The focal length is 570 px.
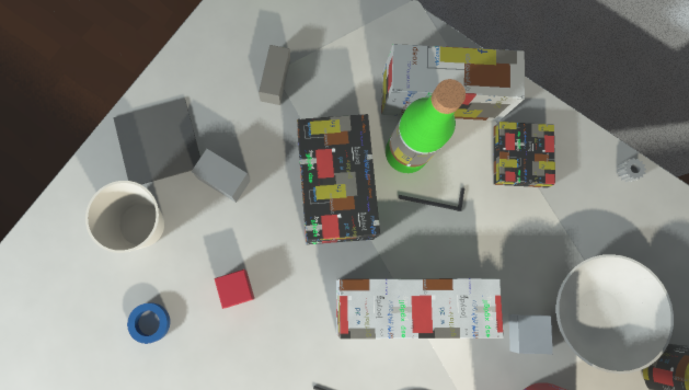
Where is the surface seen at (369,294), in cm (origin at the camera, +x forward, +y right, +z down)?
(68.0, 3.0, 11.9)

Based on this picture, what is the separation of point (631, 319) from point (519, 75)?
35.0cm

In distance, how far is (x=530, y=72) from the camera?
144.8cm

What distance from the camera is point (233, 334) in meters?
0.728

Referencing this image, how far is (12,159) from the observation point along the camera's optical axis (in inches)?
59.55

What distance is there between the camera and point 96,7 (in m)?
1.607

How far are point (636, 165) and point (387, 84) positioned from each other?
0.355m

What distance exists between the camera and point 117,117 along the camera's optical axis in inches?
29.96

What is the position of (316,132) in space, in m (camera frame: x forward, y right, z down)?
(0.715, -0.036, -0.080)

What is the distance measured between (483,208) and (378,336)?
23.7 centimetres

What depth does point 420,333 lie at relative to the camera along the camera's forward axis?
2.220ft

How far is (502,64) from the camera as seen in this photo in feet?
2.356

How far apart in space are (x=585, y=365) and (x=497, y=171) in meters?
0.274

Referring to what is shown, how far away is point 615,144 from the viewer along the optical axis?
812 millimetres

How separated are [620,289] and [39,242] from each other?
77.0 centimetres

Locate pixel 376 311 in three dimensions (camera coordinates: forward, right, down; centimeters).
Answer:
(67.7, 3.7, 13.9)

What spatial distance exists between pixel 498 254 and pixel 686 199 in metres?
0.271

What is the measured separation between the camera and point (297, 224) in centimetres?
75.9
